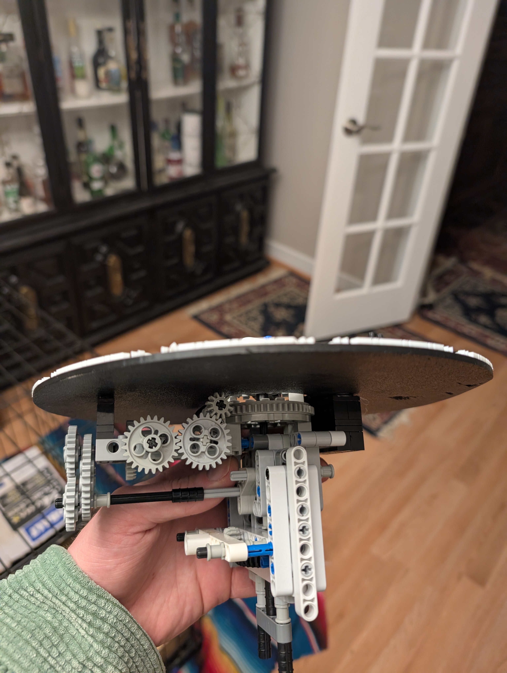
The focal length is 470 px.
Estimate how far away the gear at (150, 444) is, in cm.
21.0
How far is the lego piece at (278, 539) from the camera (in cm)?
21.4
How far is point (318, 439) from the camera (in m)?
0.237
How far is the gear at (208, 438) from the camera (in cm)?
21.6
